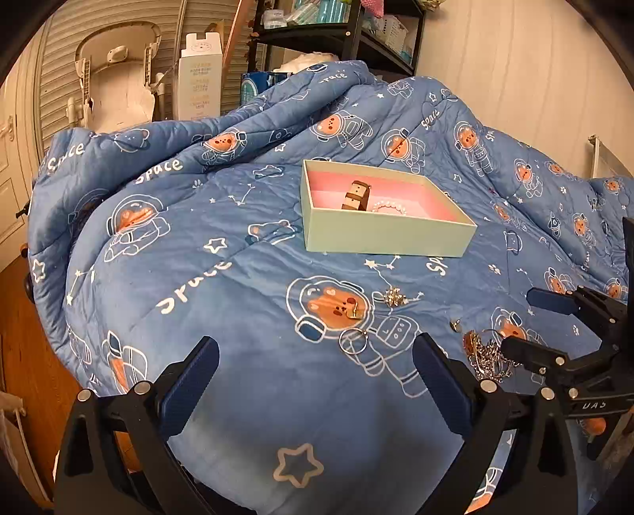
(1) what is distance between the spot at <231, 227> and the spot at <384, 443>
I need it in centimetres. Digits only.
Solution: 23.3
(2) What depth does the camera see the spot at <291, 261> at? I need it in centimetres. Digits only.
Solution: 22.0
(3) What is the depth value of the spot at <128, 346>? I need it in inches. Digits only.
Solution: 5.0
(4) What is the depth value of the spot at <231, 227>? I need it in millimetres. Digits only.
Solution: 242
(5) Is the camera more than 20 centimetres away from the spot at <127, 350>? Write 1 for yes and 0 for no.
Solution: 0
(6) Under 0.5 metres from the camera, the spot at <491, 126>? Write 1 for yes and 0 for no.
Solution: 0
